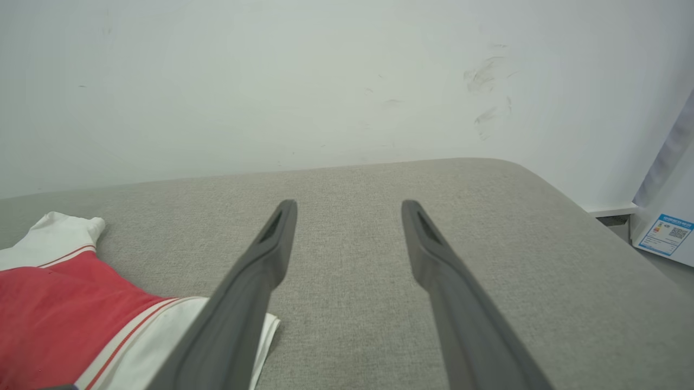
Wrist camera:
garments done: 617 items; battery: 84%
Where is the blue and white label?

The label is on the white object at the right edge of the view.

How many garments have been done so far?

617 items have been done.

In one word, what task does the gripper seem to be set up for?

Folding

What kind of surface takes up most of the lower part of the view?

A grey fabric-like surface

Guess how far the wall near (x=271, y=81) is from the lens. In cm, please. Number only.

54.0

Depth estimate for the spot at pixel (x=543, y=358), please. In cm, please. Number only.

18.3

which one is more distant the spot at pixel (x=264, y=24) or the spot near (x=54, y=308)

spot at pixel (x=264, y=24)

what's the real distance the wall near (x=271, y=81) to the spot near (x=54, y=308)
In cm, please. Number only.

47.5

